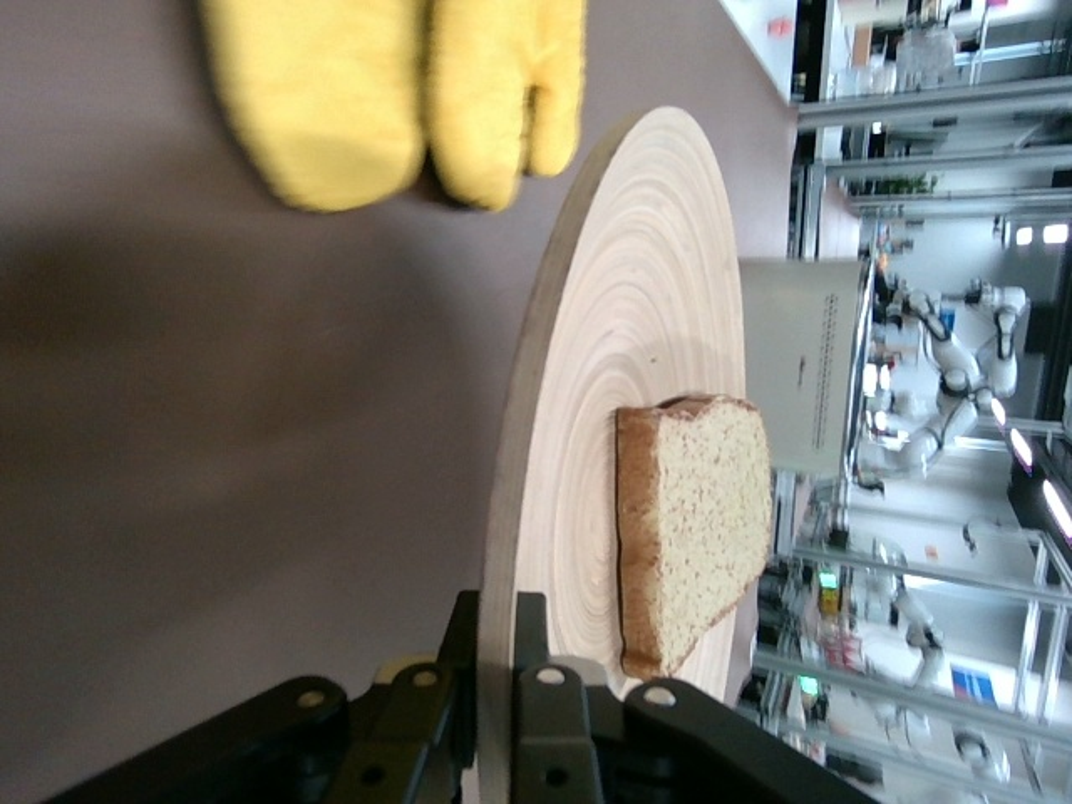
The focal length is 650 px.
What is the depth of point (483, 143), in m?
0.29
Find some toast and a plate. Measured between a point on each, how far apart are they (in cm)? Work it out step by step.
Toast: pixel (697, 521), depth ≈ 28.1 cm
Plate: pixel (652, 334), depth ≈ 26.6 cm
Offset across the image ≈ 8.3 cm
Depth offset = 28.1 − 26.6 = 1.5 cm
Distance = √(offset across the image² + depth offset²) = √(8.3² + 1.5²) = 8.4 cm
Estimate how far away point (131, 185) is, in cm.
18.5
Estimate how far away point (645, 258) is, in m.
0.24
